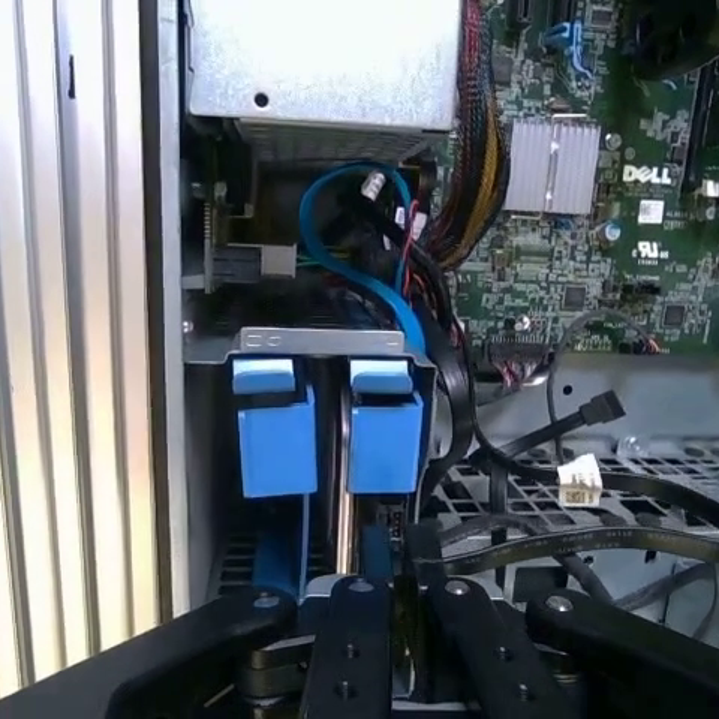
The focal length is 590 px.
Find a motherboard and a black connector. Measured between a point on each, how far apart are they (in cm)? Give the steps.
Motherboard: pixel (695, 235), depth ≈ 30.4 cm
Black connector: pixel (605, 408), depth ≈ 28.9 cm
Offset in the image plane ≈ 10.3 cm
Depth offset = 30.4 - 28.9 = 1.5 cm
Total distance = sqrt(offset in the image plane^2 + depth offset^2) = sqrt(10.3^2 + 1.5^2) = 10.4 cm
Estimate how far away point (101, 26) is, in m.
0.274
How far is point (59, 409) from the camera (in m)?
0.310
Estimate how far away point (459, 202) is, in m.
0.223
